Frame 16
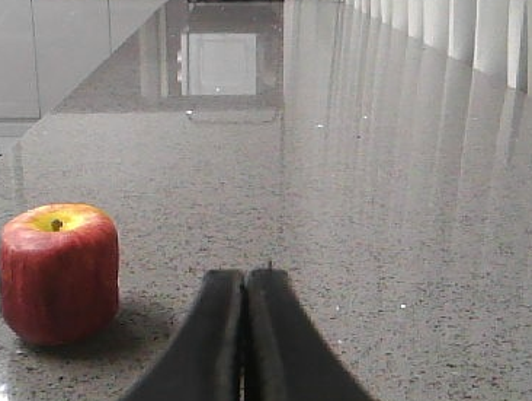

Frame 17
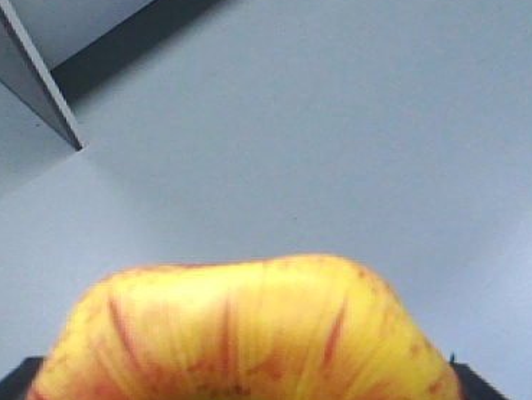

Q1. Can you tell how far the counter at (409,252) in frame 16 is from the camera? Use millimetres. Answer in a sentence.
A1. It's about 507 millimetres away.

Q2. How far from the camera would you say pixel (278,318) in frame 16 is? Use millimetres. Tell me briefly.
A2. Approximately 105 millimetres.

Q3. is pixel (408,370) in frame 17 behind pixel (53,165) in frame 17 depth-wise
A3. No

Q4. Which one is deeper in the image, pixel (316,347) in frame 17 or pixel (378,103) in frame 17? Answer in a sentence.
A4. Pixel (378,103) in frame 17 is the more distant one.

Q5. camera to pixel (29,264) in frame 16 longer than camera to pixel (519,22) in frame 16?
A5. No

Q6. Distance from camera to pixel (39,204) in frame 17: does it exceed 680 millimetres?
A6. Yes

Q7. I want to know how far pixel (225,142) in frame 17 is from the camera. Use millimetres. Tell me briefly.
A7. Close to 1591 millimetres.

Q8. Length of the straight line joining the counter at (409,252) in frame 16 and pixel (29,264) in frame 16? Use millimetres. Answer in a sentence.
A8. I get 259 millimetres.

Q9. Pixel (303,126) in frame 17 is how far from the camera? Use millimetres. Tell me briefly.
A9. About 1579 millimetres from the camera.

